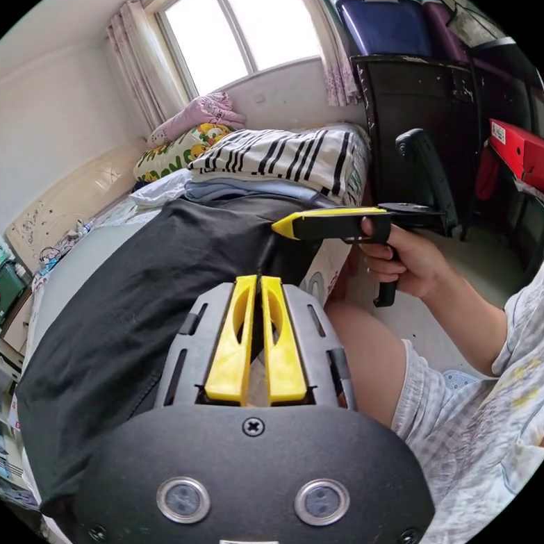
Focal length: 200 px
Give the depth of the spot at pixel <237, 105> relative to the camera. Give it in cm.
approximately 141.4 centimetres
Can you estimate how far the spot at pixel <370, 224> is from the spot at pixel <181, 154>? Give it in cm.
approximately 157.1 centimetres
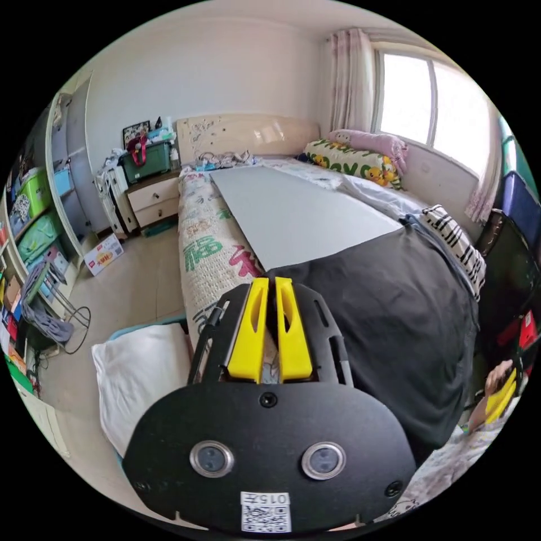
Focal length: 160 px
Give the depth of the spot at pixel <189, 185> relative to the camera. Give it in cm.
approximately 88.8 centimetres
Can you estimate how far the spot at pixel <189, 185> is from the spot at pixel <218, 140>? Give it in cm.
approximately 124.9 centimetres
